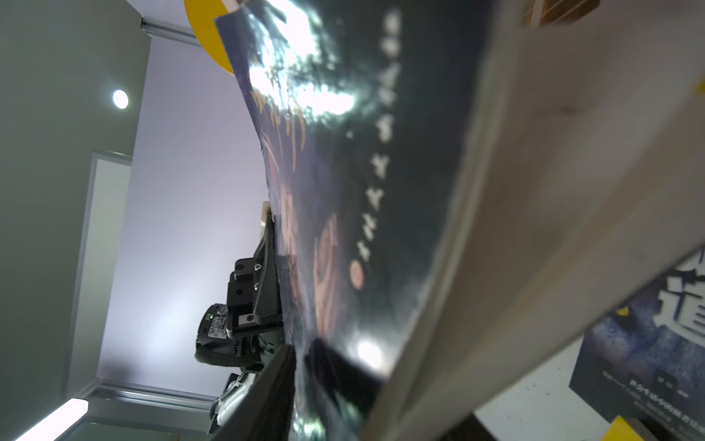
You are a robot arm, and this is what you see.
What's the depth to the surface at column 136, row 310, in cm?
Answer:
76.4 centimetres
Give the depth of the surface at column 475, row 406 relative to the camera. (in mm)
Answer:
49 millimetres
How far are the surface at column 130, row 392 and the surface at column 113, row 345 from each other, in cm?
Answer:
14.3 centimetres
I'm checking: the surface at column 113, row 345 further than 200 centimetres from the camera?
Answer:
no
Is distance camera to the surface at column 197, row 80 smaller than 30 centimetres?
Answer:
no
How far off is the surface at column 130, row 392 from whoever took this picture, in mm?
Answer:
759 millimetres
